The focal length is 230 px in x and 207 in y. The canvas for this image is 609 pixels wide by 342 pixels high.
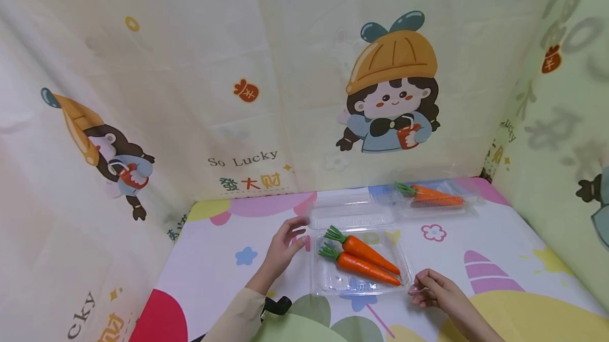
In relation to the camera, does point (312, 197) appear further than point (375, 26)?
Yes

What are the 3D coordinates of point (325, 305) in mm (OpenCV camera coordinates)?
(47, 336, 517)

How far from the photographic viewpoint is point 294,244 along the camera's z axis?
499 mm

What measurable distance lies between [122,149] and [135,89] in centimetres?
19.9

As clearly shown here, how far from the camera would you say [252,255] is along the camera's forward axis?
0.65 metres

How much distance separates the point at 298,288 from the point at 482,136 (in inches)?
26.88

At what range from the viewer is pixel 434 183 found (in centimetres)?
74.2

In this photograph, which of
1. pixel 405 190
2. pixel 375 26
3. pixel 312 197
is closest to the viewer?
pixel 375 26

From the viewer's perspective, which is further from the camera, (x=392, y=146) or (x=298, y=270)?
(x=392, y=146)

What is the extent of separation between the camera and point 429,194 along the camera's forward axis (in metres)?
0.66

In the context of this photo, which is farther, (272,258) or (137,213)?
(137,213)

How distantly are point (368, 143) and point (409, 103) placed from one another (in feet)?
0.51

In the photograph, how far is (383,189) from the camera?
75.7 cm

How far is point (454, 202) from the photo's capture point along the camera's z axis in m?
0.66

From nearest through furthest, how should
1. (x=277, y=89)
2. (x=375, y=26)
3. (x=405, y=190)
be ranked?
1. (x=375, y=26)
2. (x=277, y=89)
3. (x=405, y=190)

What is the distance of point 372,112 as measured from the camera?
1.999ft

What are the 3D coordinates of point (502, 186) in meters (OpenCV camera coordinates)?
(0.580, 0.049, 0.671)

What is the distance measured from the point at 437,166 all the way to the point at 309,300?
1.824 feet

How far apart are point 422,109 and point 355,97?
18.8cm

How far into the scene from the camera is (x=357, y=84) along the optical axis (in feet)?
1.84

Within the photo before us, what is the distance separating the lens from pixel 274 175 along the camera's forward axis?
75.0 centimetres

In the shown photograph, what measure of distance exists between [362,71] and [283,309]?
1.981 ft

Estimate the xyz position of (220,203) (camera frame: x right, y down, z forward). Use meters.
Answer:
(-0.294, 0.125, 0.818)
